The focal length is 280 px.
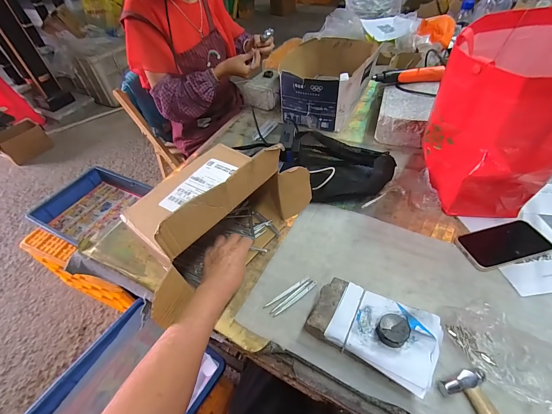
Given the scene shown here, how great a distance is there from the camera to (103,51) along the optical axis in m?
1.679

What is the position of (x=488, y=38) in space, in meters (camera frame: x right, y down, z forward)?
(0.379, -0.300, 0.507)

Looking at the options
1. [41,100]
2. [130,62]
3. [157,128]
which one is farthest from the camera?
[41,100]

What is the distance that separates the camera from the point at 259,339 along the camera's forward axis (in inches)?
16.81

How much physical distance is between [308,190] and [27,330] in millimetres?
1139

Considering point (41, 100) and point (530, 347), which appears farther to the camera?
point (41, 100)

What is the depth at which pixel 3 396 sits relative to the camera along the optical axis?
33.65 inches

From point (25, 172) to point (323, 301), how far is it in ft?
6.024

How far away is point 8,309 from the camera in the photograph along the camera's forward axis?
1043 millimetres

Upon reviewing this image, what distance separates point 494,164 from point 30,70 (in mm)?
2186

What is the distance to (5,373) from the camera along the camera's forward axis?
906 millimetres

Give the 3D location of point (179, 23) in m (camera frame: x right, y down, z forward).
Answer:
(-0.278, -0.529, 0.821)

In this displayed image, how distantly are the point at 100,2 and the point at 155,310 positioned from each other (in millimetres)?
2019

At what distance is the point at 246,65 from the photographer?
851 millimetres

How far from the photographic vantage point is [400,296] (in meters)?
0.463

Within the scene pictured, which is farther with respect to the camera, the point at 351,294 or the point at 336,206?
the point at 336,206

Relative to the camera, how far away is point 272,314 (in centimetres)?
45.9

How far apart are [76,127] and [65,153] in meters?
0.282

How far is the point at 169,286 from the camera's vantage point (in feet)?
1.248

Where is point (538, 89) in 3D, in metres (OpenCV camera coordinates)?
(0.334, -0.150, 0.360)

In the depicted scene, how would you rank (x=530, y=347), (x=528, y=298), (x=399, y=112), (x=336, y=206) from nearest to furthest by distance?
(x=530, y=347) → (x=528, y=298) → (x=336, y=206) → (x=399, y=112)

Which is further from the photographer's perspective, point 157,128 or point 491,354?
point 157,128

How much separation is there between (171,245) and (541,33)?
69.7 centimetres
